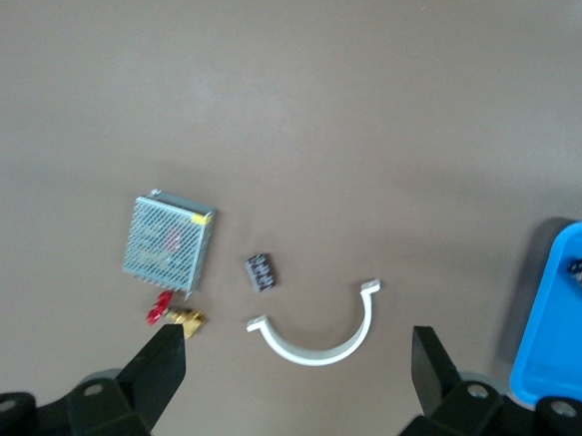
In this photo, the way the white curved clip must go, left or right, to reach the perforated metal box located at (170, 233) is left.
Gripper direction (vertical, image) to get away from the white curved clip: up.
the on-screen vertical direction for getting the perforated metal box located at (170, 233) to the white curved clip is down
